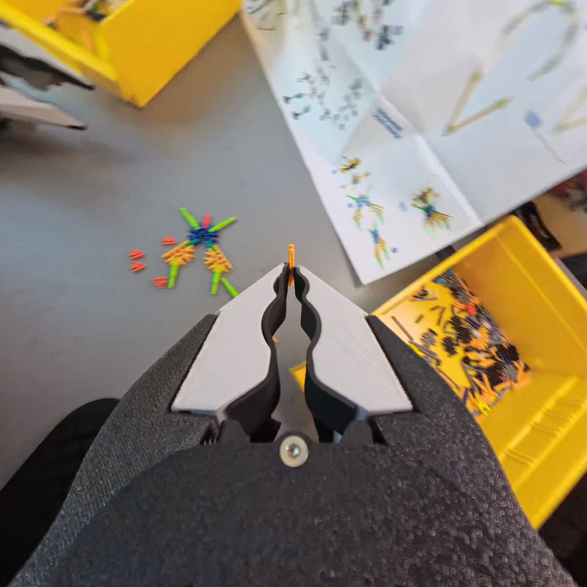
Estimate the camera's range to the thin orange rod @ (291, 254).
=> about 15.2 cm
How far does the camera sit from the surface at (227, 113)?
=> about 36.6 cm
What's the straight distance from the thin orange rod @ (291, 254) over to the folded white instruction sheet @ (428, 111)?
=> about 24.6 cm
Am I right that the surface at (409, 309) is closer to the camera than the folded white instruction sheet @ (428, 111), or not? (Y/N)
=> N
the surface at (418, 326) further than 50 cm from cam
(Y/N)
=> N
